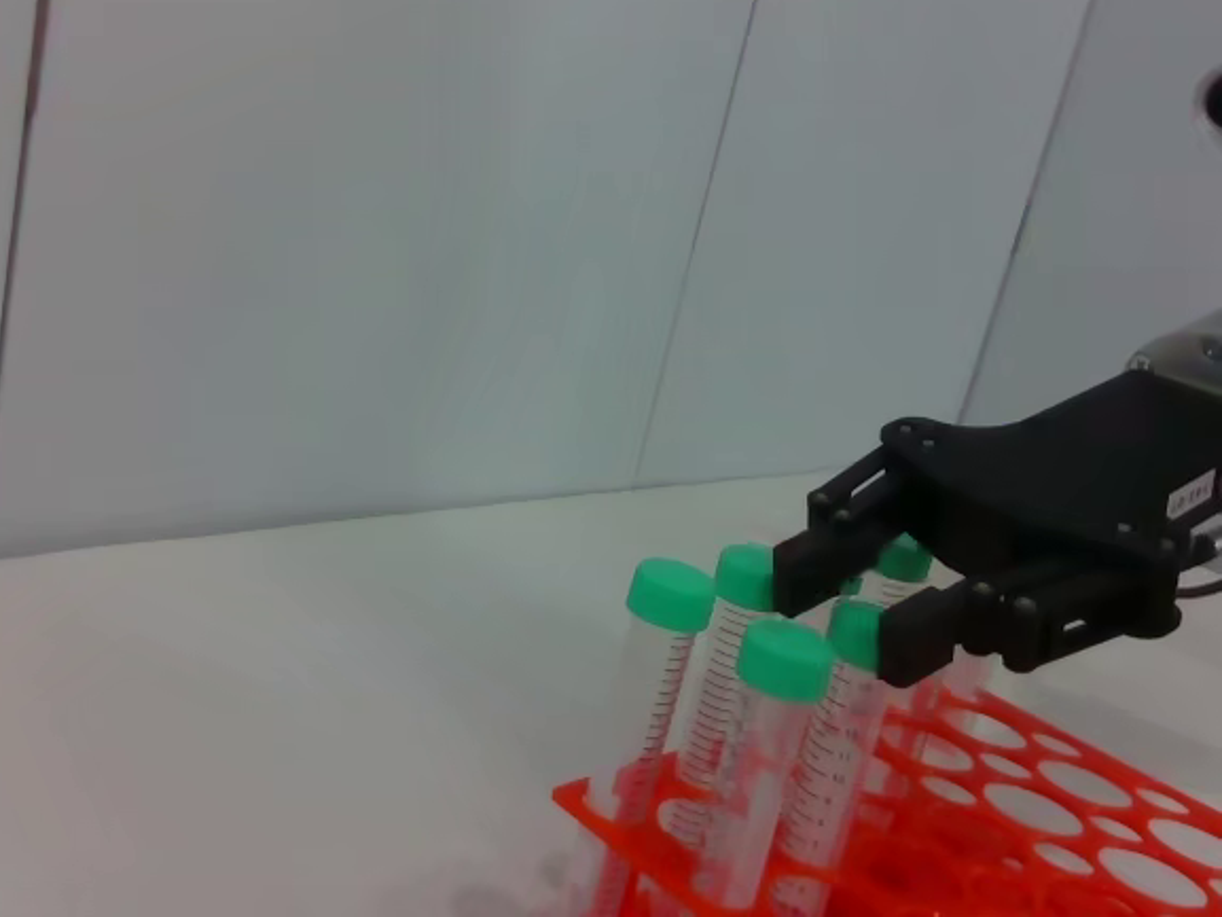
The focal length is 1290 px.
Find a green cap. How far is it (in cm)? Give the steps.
Pixel: (668, 589)
Endpoints: (633, 582), (712, 608)
Apparent size = √((712 − 633)² + (608 − 582)²) = 83 px
Real size ≈ 2.0 cm
Distance = focal length × real size ÷ apparent size = 1290 × 2.0 ÷ 83 = 31.1 cm
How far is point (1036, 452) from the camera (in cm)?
34.2
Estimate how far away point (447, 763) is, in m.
0.44
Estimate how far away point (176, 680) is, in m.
0.45
